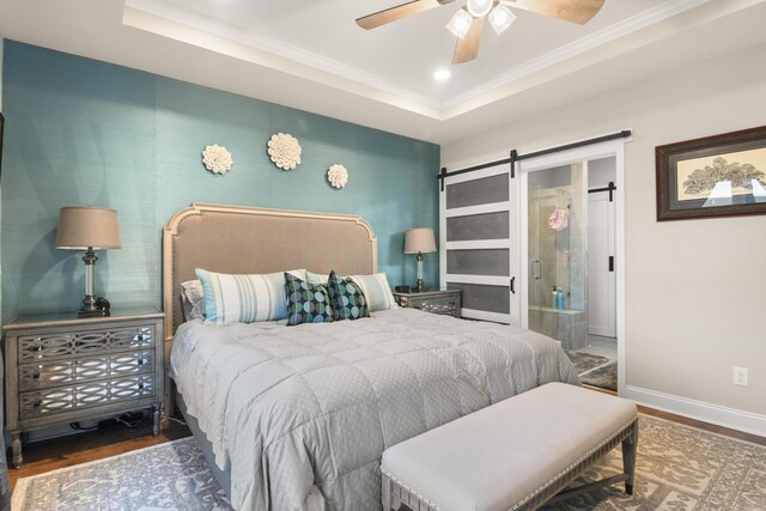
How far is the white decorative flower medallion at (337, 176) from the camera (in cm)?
410.2
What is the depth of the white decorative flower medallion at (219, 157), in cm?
334.6
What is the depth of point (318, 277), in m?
3.383
